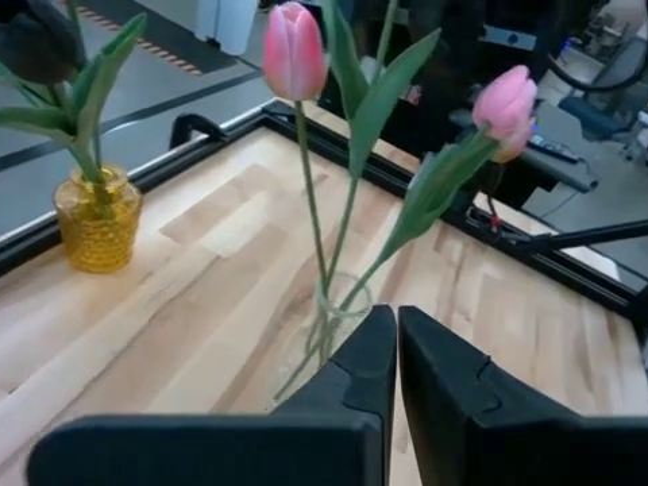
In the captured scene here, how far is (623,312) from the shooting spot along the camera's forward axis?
27.48 inches

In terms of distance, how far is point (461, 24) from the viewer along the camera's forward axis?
0.266 meters

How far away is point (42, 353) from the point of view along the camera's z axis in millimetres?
375

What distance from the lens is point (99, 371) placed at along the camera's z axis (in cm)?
37.6

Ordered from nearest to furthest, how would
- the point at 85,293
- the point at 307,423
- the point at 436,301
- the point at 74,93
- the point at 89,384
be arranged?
the point at 307,423 → the point at 74,93 → the point at 89,384 → the point at 85,293 → the point at 436,301

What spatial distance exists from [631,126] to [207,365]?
409.2 cm

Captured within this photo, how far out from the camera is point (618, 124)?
10.886 feet

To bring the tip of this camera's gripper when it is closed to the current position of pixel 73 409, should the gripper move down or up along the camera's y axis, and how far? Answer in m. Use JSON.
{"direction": "down", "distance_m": 0.109}

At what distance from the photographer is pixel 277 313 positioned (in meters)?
0.480

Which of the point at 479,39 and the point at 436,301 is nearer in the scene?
the point at 479,39

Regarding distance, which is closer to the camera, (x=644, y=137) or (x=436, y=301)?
(x=436, y=301)

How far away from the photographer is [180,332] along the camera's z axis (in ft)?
1.403

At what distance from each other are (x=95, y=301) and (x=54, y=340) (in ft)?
0.164

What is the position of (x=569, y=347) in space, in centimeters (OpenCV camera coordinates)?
(34.9, 14.9, 59.3)

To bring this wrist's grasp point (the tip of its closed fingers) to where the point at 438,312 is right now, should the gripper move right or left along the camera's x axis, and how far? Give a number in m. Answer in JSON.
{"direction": "right", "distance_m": 0.132}

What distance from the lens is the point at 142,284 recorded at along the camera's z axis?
0.457 meters

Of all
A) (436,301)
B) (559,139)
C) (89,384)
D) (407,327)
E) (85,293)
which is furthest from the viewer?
(559,139)

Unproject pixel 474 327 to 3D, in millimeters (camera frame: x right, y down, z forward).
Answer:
(199, 111, 562)

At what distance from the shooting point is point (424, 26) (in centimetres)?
25.4

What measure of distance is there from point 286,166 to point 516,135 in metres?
0.457

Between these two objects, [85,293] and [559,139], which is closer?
[85,293]

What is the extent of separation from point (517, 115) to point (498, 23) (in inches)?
2.48

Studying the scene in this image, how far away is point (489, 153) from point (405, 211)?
7.0 centimetres

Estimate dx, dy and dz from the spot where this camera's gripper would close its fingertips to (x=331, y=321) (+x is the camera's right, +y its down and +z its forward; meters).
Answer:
(-0.012, 0.040, 0.227)

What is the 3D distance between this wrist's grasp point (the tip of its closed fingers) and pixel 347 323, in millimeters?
227

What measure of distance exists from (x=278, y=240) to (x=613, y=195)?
411.3 centimetres

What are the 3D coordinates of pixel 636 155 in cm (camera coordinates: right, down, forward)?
(365.1, -101.9, 480.8)
